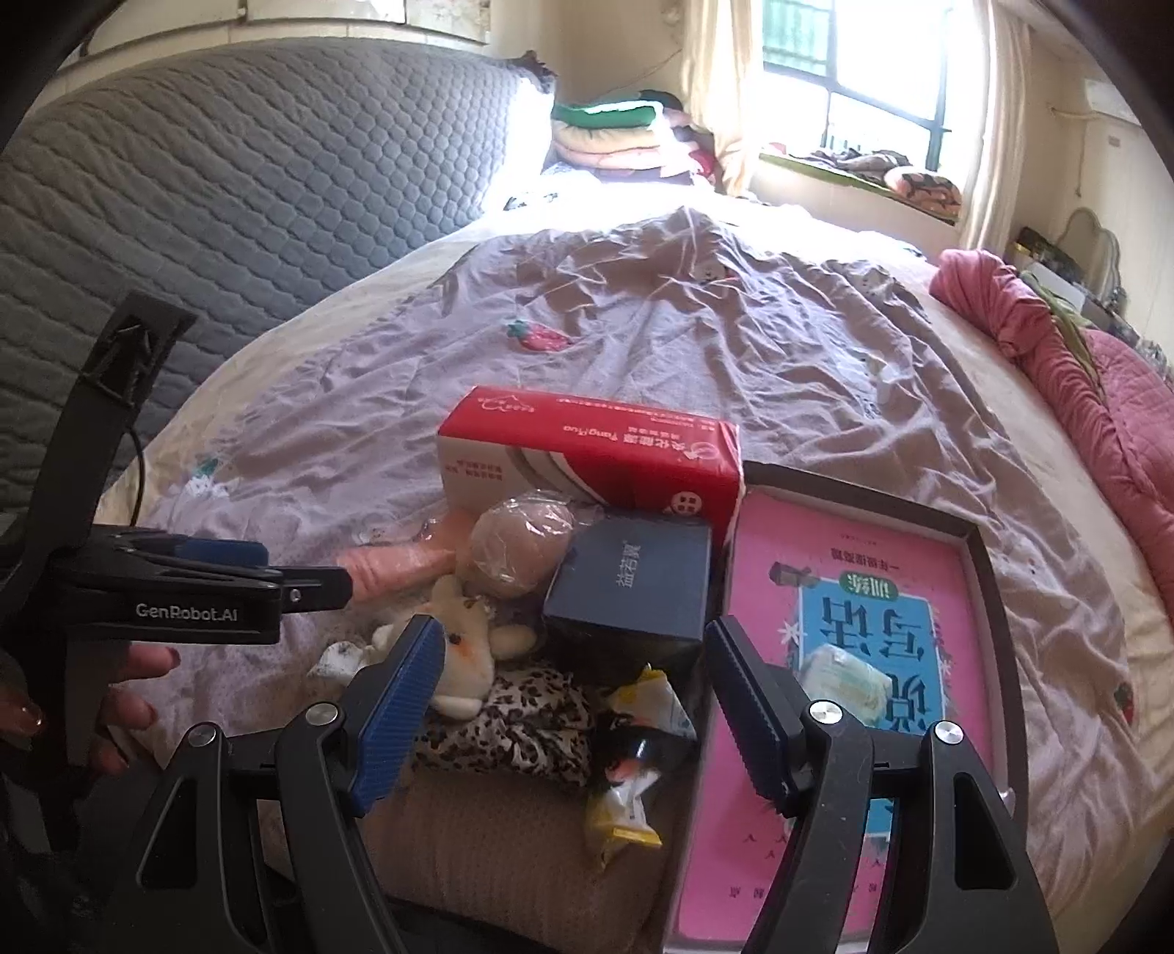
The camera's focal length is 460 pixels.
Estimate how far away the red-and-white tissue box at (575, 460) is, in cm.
25.9
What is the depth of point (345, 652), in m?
0.195
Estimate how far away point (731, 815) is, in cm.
17.3
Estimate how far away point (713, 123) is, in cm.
171.6
